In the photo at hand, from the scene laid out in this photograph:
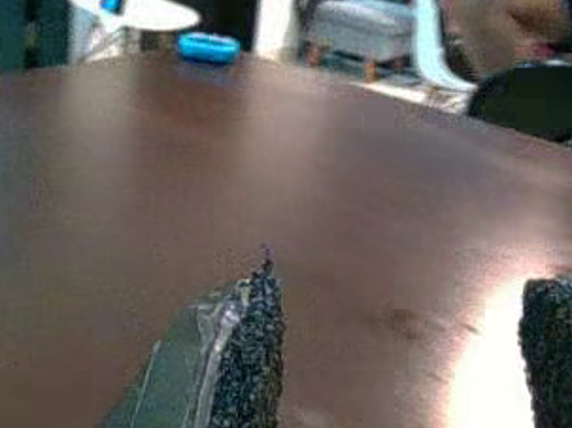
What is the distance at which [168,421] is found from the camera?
7.7 centimetres

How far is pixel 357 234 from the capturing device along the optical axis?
499mm

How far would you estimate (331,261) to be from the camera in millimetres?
452

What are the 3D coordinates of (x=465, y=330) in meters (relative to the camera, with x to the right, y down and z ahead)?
(0.092, 0.060, 0.387)

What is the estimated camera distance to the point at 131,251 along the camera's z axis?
427mm

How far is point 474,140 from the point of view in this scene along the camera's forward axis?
2.638 ft

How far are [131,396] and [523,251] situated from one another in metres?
0.464

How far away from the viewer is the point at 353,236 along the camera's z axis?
0.498 m

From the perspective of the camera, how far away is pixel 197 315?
0.092 m

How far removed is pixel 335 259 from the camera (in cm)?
45.6

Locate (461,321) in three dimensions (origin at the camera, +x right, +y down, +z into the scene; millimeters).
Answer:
(92, 56, 396)

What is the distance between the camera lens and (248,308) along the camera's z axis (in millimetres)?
95

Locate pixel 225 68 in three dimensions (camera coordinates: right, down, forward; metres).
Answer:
(-0.069, -0.169, 0.898)

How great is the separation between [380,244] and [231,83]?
0.411 meters
